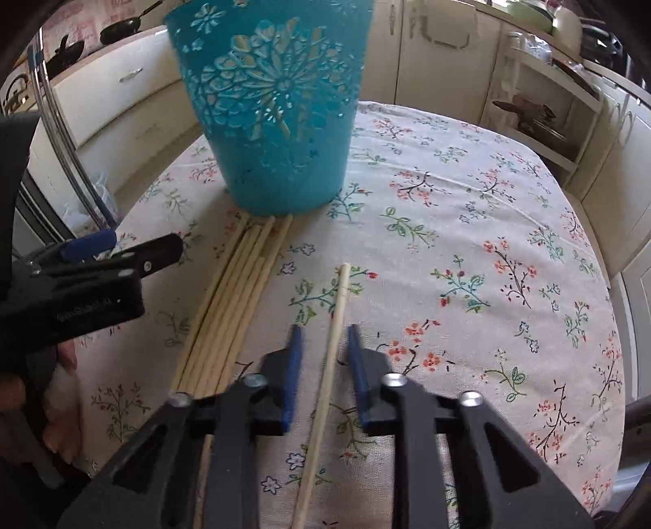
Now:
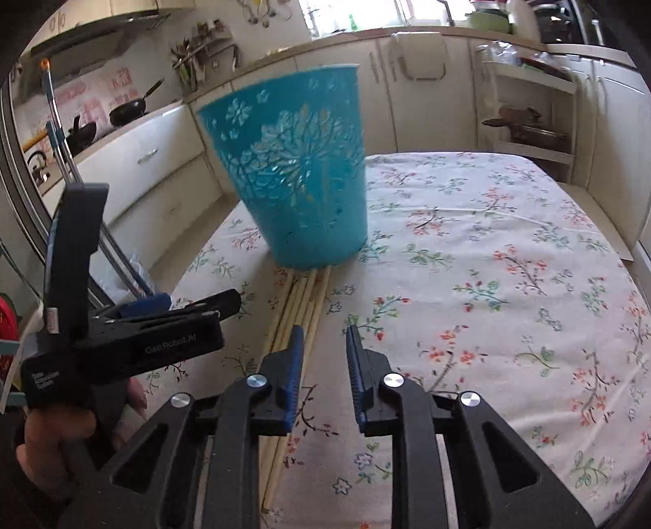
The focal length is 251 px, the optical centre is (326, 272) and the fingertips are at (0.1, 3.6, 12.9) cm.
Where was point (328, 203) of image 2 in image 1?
[301, 142]
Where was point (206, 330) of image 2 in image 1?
[122, 293]
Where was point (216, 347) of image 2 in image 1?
[136, 314]
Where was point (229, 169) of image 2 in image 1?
[188, 88]
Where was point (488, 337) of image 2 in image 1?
[460, 342]
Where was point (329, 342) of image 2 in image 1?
[274, 309]
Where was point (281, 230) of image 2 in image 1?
[239, 166]
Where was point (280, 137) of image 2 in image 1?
[252, 52]
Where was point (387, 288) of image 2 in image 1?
[353, 256]
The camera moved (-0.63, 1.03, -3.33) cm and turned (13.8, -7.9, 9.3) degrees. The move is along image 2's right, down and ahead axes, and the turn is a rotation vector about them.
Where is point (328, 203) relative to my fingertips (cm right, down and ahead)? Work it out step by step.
In image 1: (301, 142)
Lens distortion: too large to triangulate
Estimated depth ≈ 17.8 cm
Right of the camera = (x - centre x) · depth / focal length = (328 - 326) · 17.8 / 251 = 0.1 cm
Down from the camera = (y - centre y) · depth / focal length = (203 - 272) · 17.8 / 251 = -4.9 cm
Offset = (right, down, depth) - fingertips = (0.1, -4.9, 17.8) - (0.1, 3.6, 12.9) = (0.0, -8.5, 4.9) cm
Between the fingers? no
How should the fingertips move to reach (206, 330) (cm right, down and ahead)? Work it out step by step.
In image 1: (122, 293)
Lens distortion: too large to triangulate
Estimated depth ≈ 11.1 cm
Right of the camera ≈ -5.9 cm
Down from the camera ≈ 2.8 cm
Offset = (right, down, depth) - fingertips = (-5.9, 2.8, 11.1) - (0.1, 3.6, 12.9) = (-6.0, -0.8, -1.8) cm
Between the fingers? no
